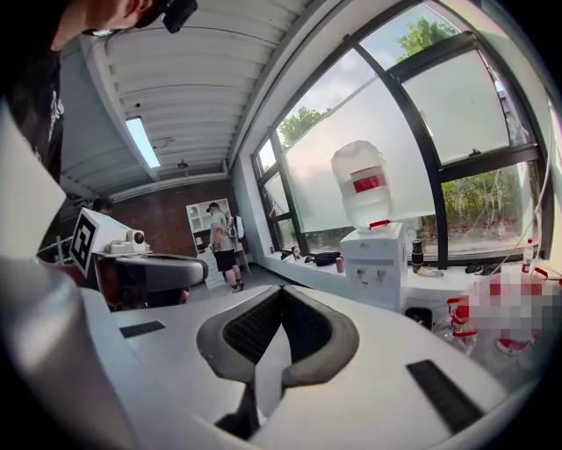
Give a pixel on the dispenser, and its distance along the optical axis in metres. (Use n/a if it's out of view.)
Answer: 378,263, 0.56 m
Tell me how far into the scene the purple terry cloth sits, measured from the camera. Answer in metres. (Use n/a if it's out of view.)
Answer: n/a
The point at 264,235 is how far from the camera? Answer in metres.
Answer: The point at 264,235 sits about 2.76 m away.
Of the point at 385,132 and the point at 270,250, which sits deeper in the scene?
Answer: The more distant is the point at 270,250.
